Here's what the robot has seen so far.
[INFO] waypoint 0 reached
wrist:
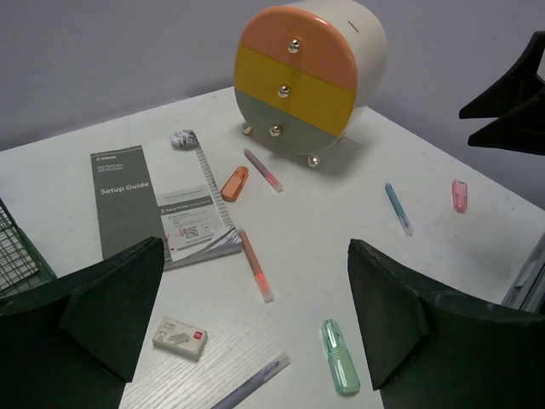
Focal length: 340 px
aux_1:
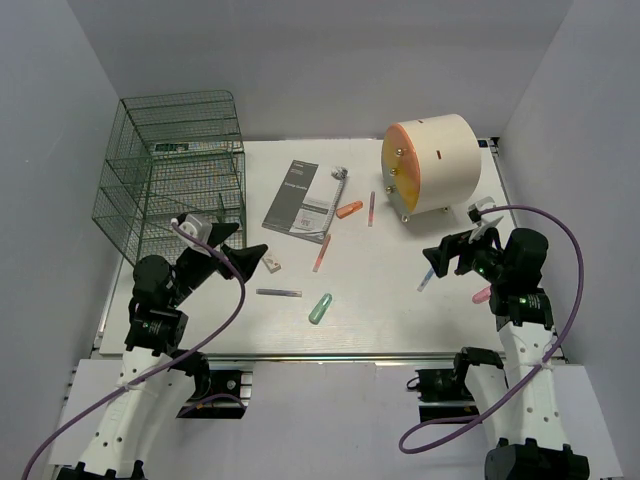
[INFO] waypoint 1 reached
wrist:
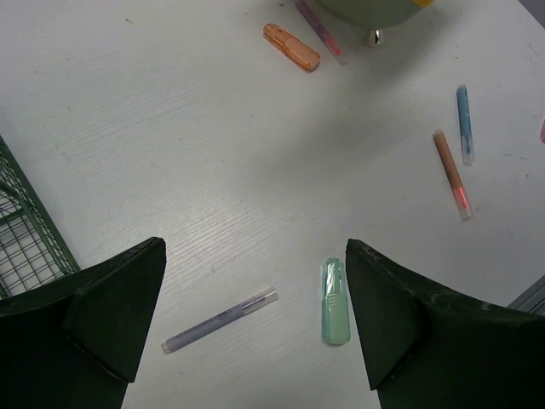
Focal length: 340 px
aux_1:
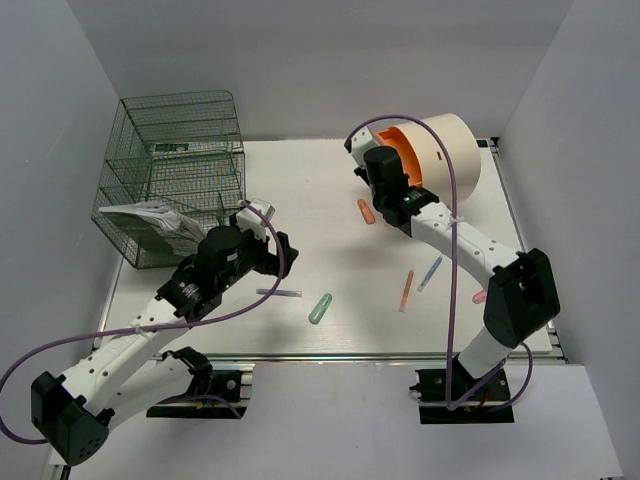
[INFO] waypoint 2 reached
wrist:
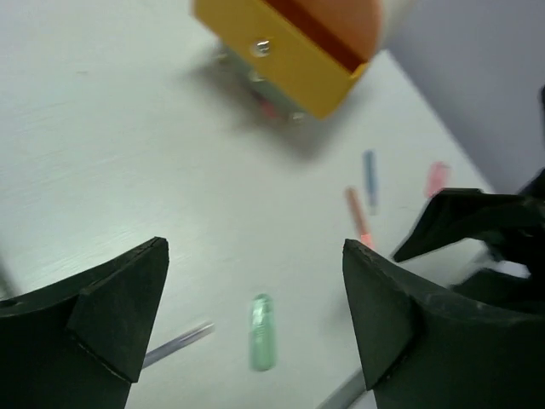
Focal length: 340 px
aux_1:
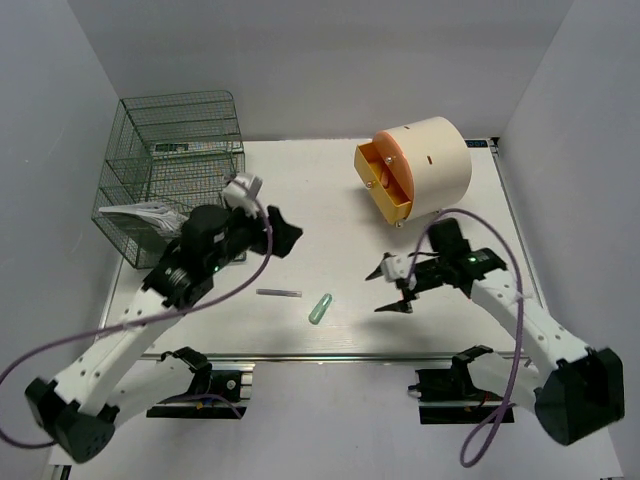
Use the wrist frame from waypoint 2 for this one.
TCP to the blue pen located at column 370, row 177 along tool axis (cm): 31.1
